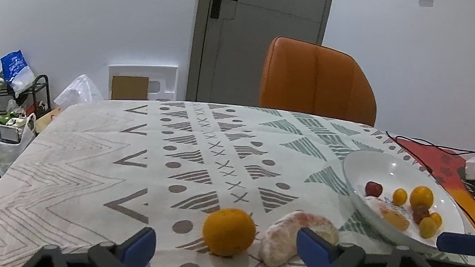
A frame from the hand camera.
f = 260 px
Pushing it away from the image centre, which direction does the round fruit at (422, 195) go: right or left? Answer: right
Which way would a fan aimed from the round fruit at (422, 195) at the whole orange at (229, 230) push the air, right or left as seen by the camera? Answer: left
